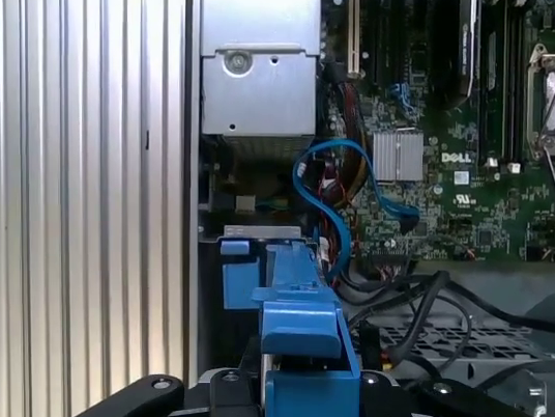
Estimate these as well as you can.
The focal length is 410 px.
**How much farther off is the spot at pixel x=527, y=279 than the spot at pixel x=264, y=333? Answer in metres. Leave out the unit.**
0.285

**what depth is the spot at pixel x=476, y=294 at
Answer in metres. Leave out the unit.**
0.386

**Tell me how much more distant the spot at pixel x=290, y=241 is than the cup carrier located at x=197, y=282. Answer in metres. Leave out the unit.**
Cup carrier not found.

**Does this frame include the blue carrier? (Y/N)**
Y.

